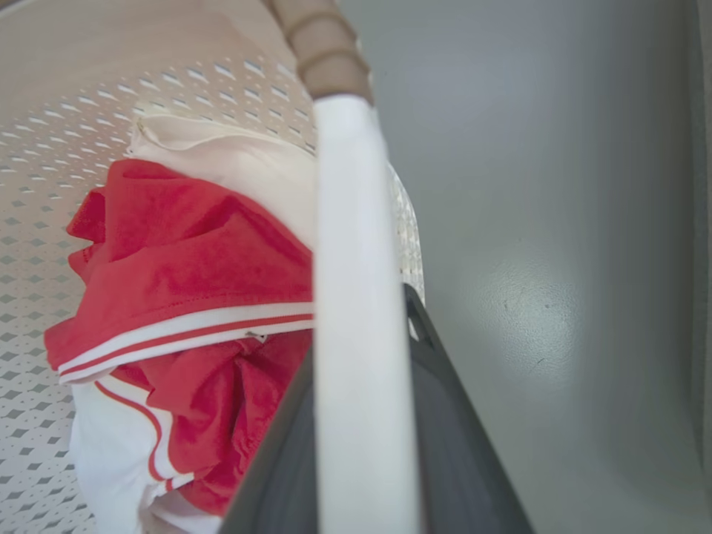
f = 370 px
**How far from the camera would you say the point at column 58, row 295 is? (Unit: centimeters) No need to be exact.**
Approx. 24 cm

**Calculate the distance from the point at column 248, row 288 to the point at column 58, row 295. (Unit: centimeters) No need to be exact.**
Approx. 17 cm

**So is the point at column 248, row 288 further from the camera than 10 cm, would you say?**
Yes

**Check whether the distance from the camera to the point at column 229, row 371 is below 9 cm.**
No

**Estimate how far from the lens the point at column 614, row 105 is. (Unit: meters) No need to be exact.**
Approx. 0.32 m

